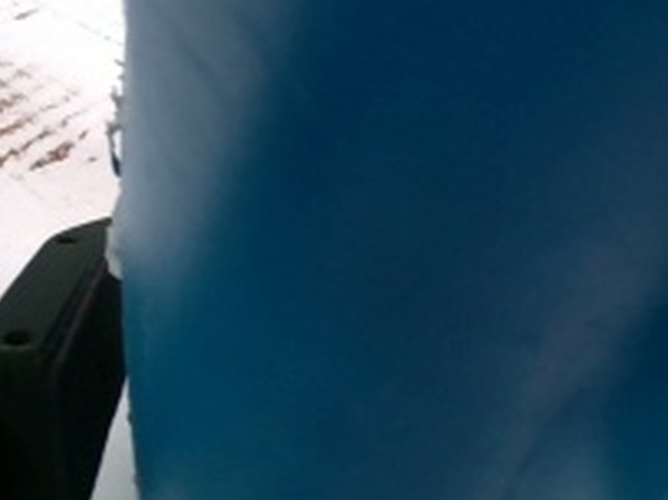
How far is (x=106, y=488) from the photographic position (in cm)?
14.6

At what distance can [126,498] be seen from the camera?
14.5 centimetres

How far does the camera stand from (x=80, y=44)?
263 millimetres

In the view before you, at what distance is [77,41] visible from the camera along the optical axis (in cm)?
26.6

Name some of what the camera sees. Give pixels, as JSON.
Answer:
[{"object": "bottle", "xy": [472, 166]}]

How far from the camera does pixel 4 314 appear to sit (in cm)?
7.4

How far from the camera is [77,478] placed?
0.249 feet

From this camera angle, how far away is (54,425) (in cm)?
6.9

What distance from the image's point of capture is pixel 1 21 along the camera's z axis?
269 mm
